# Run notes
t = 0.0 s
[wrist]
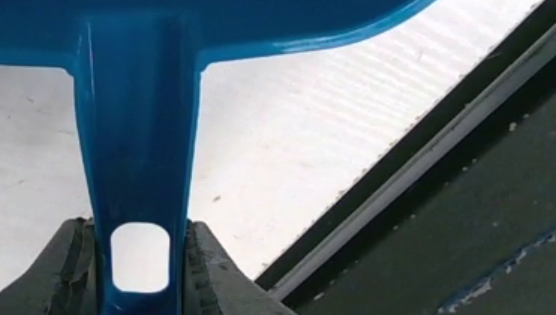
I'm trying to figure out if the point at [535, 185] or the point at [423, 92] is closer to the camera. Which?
Looks like the point at [423, 92].

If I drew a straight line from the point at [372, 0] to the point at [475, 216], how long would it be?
My estimate is 17 cm.

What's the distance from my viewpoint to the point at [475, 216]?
I'd estimate 27 cm.

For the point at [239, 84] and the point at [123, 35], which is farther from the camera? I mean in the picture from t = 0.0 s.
The point at [239, 84].

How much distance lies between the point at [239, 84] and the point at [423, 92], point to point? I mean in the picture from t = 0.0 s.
Estimated: 6 cm.

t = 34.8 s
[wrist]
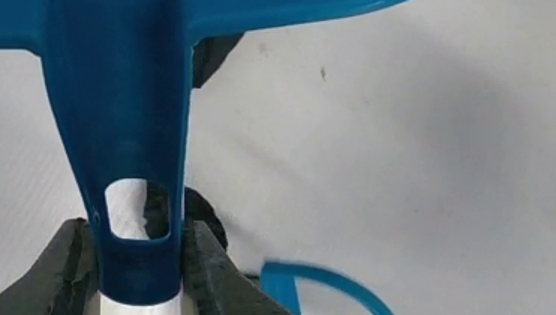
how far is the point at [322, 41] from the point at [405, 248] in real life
Estimated: 12 cm.

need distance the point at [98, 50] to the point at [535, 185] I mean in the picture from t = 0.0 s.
It comes to 20 cm.

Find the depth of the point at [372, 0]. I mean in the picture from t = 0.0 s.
It's about 11 cm away.

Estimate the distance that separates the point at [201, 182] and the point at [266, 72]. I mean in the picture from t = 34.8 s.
Estimated: 7 cm.

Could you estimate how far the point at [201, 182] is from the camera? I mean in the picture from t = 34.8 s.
About 33 cm.

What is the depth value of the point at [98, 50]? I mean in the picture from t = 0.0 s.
10 cm, roughly.

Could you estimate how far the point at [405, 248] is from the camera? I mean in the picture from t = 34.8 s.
Approximately 36 cm.

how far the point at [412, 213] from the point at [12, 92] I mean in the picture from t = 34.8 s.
Estimated: 22 cm.

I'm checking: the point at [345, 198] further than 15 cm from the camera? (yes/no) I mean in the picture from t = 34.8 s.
Yes.

